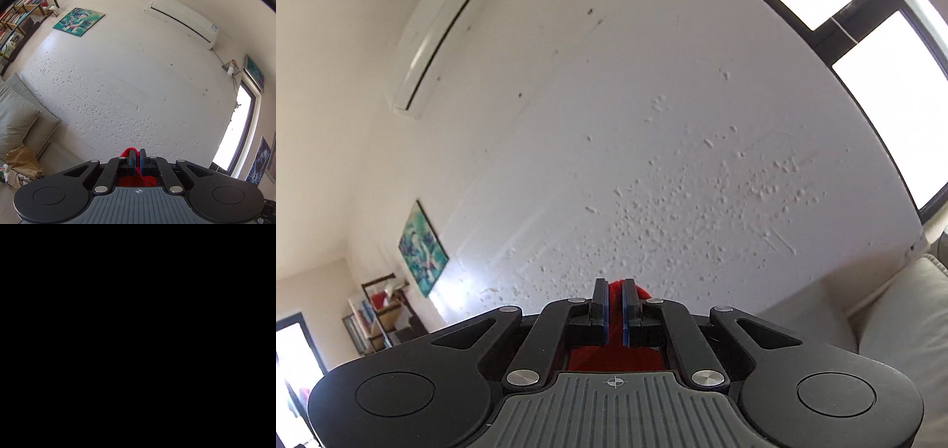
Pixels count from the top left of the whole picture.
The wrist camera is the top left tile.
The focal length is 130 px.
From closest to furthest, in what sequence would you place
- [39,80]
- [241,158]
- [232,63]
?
[39,80], [232,63], [241,158]

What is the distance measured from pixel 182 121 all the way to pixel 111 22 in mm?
1192

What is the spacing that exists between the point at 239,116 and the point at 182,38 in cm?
110.8

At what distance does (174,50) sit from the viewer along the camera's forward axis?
3.462 feet

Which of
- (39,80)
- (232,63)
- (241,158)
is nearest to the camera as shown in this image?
(39,80)

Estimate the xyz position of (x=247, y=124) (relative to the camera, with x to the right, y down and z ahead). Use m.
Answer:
(1.341, 0.049, 1.190)

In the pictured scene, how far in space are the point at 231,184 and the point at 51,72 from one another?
1.289 metres

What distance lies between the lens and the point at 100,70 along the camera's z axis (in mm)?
952

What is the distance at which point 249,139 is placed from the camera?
1.158 m

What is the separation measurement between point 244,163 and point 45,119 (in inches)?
78.58

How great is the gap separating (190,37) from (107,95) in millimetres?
1079

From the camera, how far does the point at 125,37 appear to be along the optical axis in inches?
39.63

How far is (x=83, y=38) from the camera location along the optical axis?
3.144ft

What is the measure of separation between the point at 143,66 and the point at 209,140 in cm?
86.3

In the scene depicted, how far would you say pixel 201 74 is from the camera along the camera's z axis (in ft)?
3.512

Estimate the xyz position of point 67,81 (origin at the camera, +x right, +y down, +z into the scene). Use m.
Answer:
(-0.603, -0.329, 0.909)

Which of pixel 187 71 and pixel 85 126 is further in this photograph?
pixel 187 71

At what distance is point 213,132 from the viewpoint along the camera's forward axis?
1033 millimetres

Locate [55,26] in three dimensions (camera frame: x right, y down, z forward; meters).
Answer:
(-0.970, -1.092, 0.924)

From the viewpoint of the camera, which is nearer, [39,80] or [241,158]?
[39,80]

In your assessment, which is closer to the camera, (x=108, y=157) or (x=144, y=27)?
(x=108, y=157)

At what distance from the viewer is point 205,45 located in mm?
1101

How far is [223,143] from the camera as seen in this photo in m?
1.124
